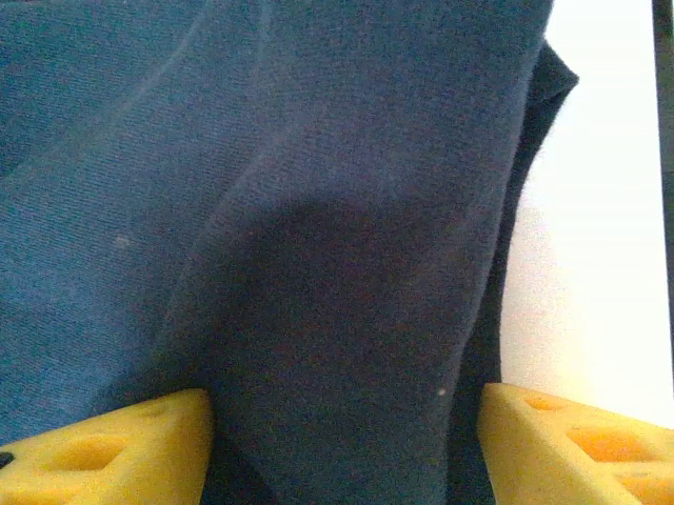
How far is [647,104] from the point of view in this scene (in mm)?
88

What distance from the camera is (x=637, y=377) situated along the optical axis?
88 millimetres

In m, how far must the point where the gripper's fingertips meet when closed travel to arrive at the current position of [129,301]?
0.056

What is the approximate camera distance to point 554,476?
63 mm

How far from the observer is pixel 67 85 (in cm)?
10.8

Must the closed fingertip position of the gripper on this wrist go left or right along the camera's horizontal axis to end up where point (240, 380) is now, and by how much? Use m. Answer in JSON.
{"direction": "left", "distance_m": 0.023}

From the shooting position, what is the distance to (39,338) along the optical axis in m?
0.097

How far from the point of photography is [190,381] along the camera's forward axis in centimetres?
9.4

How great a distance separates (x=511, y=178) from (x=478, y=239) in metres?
0.018

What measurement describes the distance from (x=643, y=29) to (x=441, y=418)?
0.306 ft

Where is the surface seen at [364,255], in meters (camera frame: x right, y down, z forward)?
(0.006, 0.000, 0.087)

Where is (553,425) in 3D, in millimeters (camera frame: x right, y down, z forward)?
(36, 28, 69)

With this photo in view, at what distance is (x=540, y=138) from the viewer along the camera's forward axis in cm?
9.2

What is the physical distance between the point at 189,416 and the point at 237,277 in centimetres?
2.9

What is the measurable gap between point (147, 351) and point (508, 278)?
0.084m

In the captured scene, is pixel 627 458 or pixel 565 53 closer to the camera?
pixel 627 458

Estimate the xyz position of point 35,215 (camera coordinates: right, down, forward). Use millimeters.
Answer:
(-71, -10, 97)

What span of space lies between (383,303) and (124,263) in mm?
60

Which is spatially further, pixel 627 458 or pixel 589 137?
pixel 589 137

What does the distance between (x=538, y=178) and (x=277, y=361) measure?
7.1cm

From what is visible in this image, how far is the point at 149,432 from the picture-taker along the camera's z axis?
7.0 cm

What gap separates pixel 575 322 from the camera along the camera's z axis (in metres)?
0.090

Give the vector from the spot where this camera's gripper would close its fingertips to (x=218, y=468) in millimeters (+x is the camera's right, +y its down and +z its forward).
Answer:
(-29, 14, 0)
